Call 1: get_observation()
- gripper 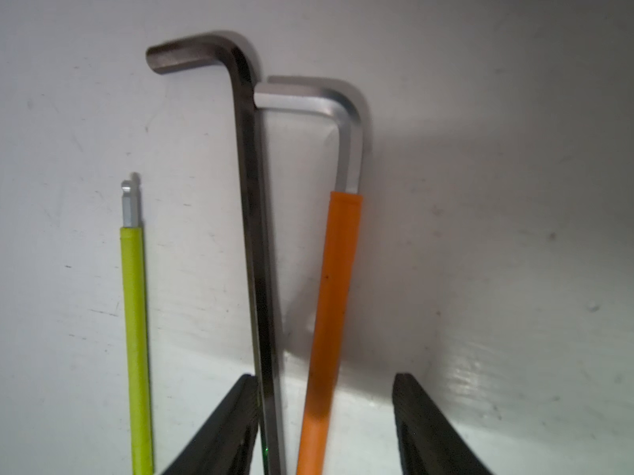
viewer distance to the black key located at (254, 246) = 0.103 meters.
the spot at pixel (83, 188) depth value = 0.124 meters.
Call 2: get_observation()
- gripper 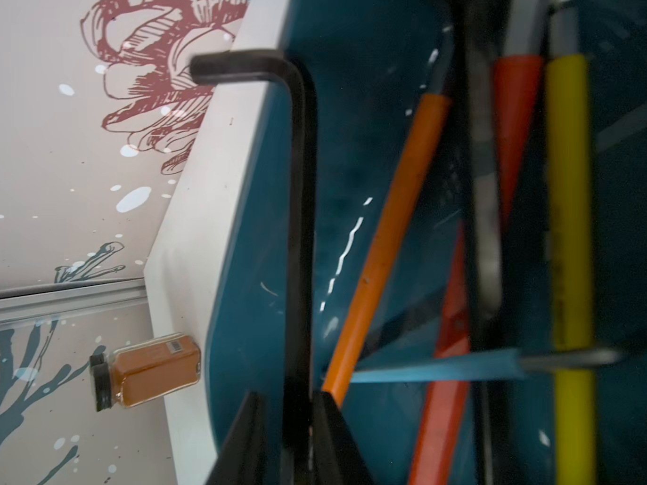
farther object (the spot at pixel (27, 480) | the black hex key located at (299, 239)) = The spot at pixel (27, 480).
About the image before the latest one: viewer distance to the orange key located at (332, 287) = 0.092 meters.
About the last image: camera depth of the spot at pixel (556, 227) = 0.101 meters.
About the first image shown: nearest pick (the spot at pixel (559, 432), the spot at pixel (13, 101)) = The spot at pixel (559, 432).
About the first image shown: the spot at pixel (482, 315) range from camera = 0.092 meters.
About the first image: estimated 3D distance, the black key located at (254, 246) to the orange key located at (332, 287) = 0.034 meters.
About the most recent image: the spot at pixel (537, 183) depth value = 0.108 meters.
